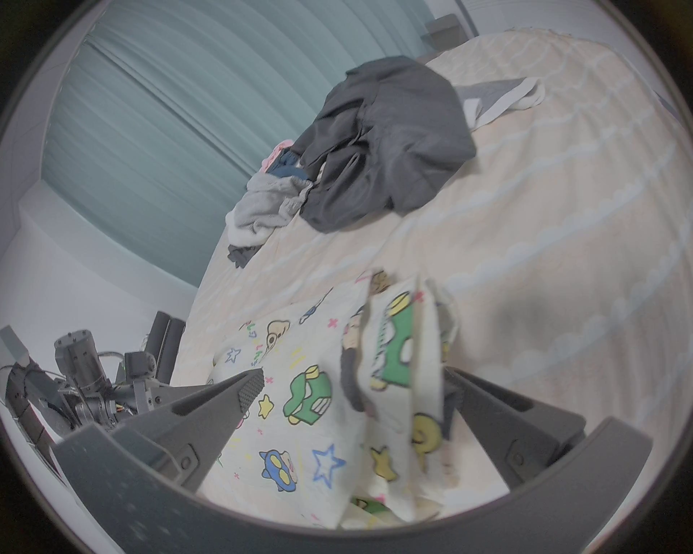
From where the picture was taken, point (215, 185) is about 122 cm away.
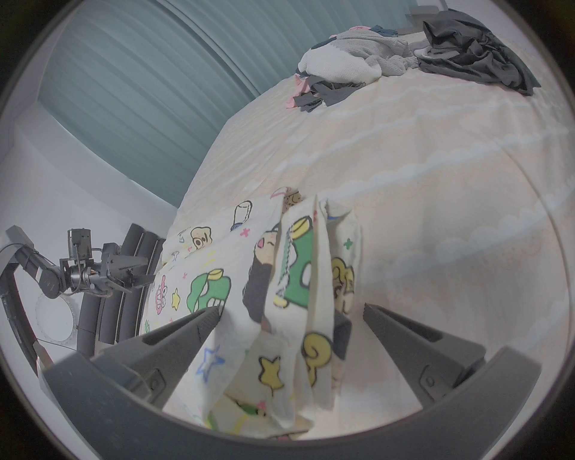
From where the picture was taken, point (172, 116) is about 97 cm away.
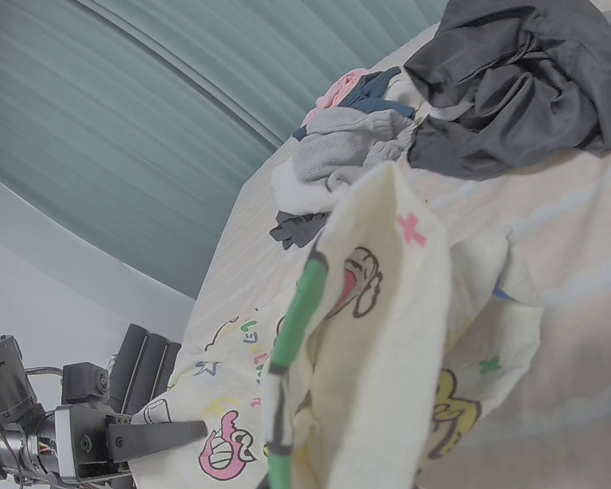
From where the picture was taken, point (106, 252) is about 186 cm away.
